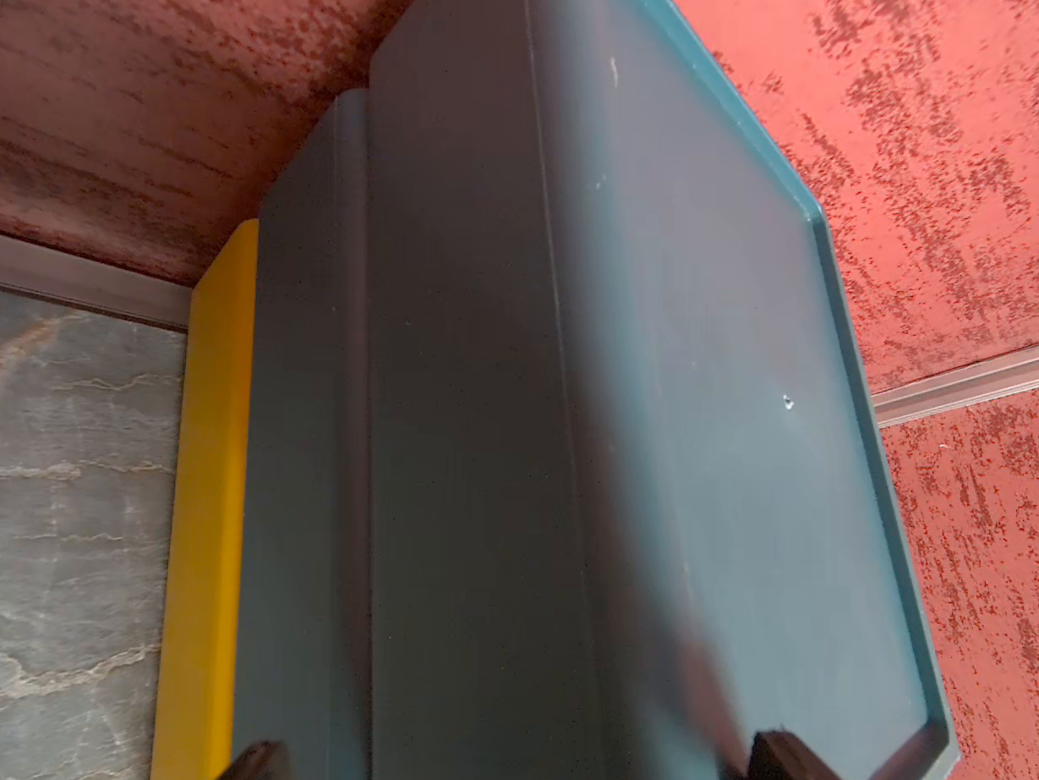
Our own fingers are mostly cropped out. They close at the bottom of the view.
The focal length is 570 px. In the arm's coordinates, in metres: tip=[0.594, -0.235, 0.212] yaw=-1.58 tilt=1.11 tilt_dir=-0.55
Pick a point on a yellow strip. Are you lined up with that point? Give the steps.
Yellow strip: at (208, 511)
Spot straight below the gripper: (445, 757)
Offset right in the image ≈ -0.015 m
Offset up in the image ≈ 0.068 m
Image right, in the arm's axes = (cos(yaw), sin(yaw)) = (cos(-1.58), sin(-1.58)) = (-0.009, -1.000)
Image up, in the arm's axes = (-sin(yaw), cos(yaw)) = (1.000, -0.009)
Move = offset right × image right + offset up × image up = -0.015 × (-0.009, -1.000) + 0.068 × (1.000, -0.009) = (0.068, 0.014) m
Goal = tip + move = (0.594, -0.235) + (0.068, 0.014) = (0.662, -0.221) m
Distance to move = √(0.068² + 0.014²) = 0.069 m
Lined up (within 0.02 m)? 0.069 ≥ 0.02, so no
